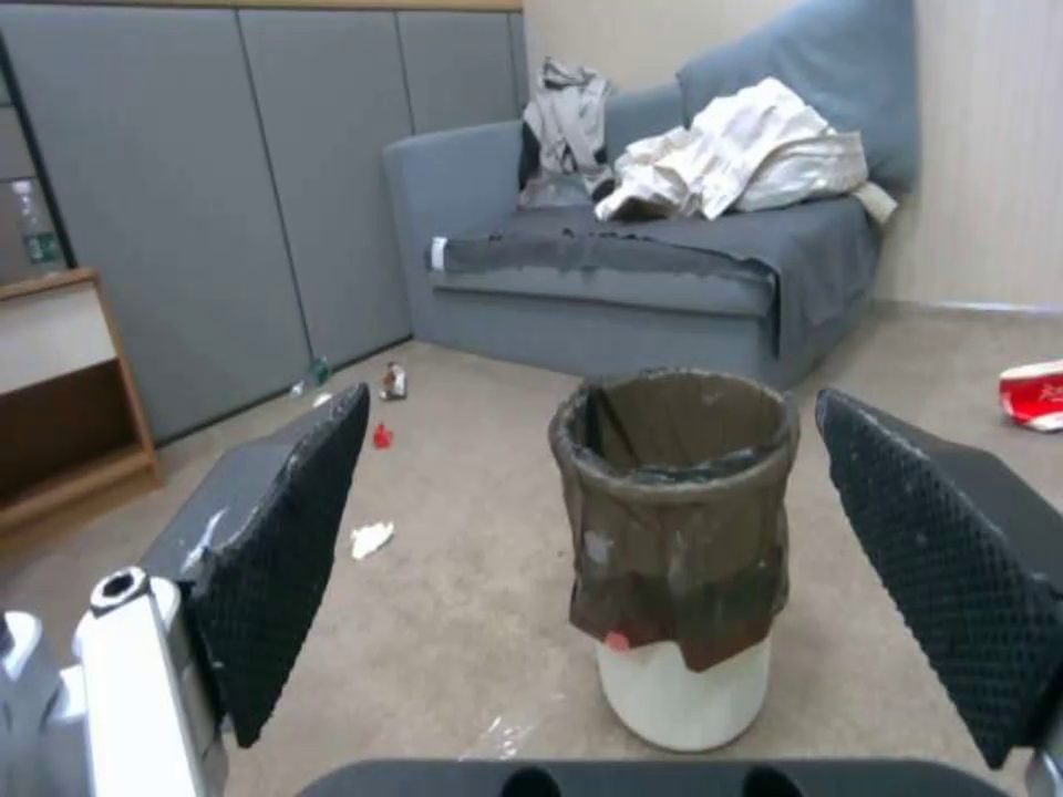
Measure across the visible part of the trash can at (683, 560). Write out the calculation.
Physical span ≈ 20.9 cm
Edges: (574, 560), (786, 560)
Span in pixels = 786 − 574 = 212 px
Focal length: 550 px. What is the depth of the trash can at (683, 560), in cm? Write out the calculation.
Distance = focal length × physical span ÷ span in pixels = 550 × 20.9 ÷ 212 = 54.2 cm
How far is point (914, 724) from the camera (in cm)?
56.3
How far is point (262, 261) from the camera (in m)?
1.834
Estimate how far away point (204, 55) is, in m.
1.633
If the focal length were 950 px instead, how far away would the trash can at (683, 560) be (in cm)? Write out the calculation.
Distance = focal length × physical span ÷ span in pixels = 950 × 20.9 ÷ 212 = 93.7 cm
